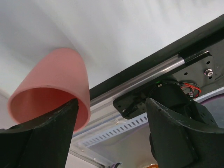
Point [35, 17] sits 17 centimeters from the camera.
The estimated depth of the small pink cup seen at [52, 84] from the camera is 11 centimeters.
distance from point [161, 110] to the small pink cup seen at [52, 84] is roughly 9 centimeters
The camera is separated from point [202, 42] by 23 centimeters.
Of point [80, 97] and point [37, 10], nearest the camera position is point [80, 97].
